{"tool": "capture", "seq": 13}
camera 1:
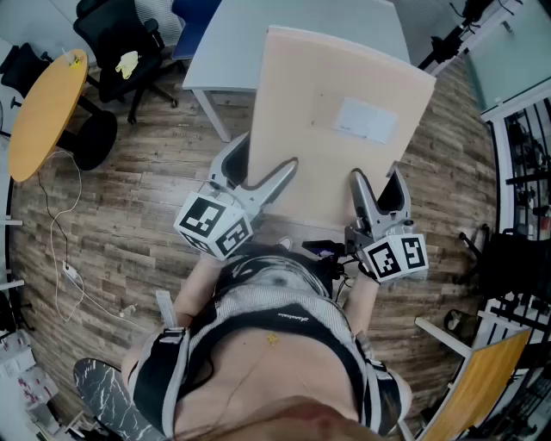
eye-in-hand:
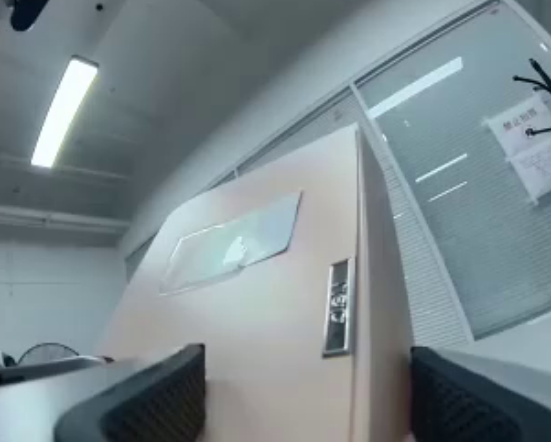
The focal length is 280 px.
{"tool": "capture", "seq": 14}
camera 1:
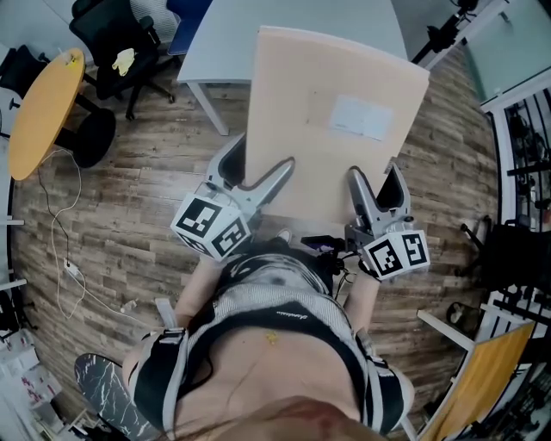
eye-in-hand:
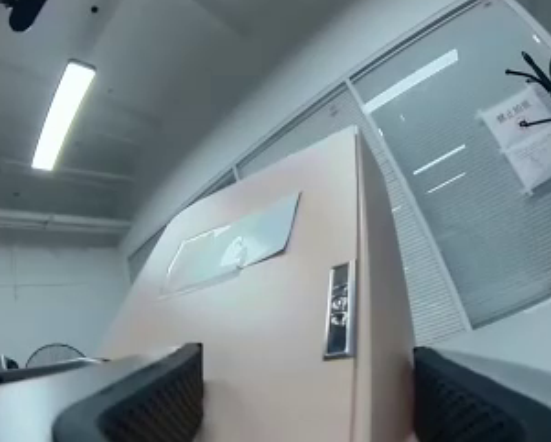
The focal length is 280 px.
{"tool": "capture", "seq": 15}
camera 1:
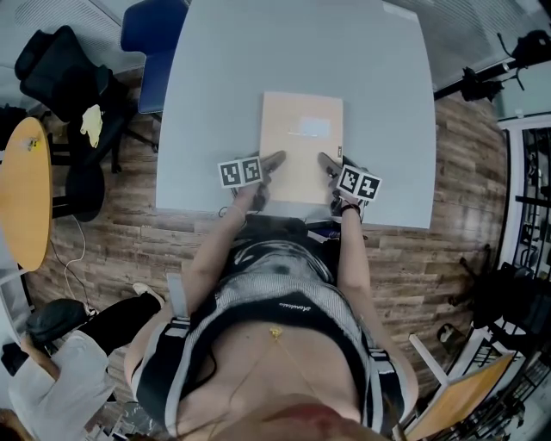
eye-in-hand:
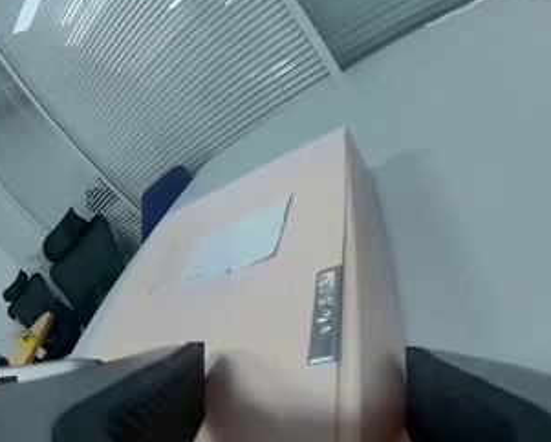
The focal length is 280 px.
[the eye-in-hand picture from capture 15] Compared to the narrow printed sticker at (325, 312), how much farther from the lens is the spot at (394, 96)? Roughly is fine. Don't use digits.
Twenty-five centimetres

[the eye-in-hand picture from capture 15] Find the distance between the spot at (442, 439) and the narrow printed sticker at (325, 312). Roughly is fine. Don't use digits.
Six centimetres

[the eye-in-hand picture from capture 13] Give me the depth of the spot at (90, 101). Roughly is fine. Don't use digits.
Two hundred forty-three centimetres

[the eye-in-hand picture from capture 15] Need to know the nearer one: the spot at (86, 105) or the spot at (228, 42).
The spot at (228, 42)

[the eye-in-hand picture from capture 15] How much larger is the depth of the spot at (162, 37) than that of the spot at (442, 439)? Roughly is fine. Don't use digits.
Sixty-nine centimetres

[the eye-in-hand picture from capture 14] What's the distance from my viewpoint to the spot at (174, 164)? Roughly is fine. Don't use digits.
Two hundred sixty-nine centimetres

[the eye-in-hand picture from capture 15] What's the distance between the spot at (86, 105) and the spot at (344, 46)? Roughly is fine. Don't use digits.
Ninety-eight centimetres

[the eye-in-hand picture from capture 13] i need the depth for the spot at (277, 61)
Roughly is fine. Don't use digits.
One hundred ninety-eight centimetres

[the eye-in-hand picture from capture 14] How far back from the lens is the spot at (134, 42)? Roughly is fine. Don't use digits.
Two hundred twelve centimetres

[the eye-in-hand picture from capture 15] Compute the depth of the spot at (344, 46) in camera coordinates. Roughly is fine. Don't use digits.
Sixty-seven centimetres

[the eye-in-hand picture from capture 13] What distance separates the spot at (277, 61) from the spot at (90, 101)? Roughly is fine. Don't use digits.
One hundred ninety-seven centimetres

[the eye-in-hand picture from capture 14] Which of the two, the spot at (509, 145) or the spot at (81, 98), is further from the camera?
The spot at (81, 98)

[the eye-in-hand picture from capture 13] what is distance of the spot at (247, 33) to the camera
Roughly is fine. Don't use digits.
Two hundred twenty-three centimetres

